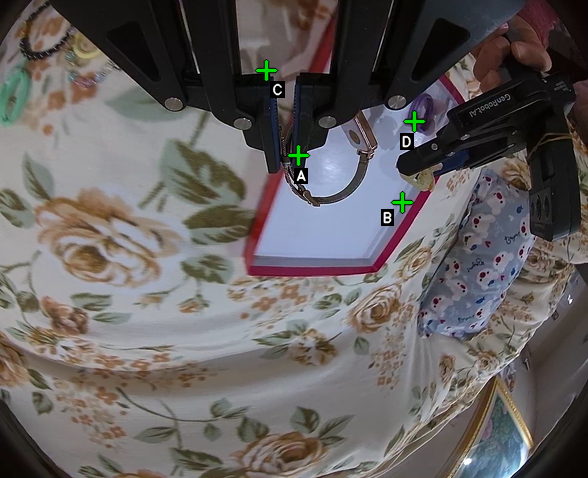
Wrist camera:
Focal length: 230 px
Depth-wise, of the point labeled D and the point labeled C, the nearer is the point labeled C.
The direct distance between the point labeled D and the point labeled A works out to 19.8 centimeters.
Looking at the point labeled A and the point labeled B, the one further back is the point labeled B.
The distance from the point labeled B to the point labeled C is 25.3 centimeters.
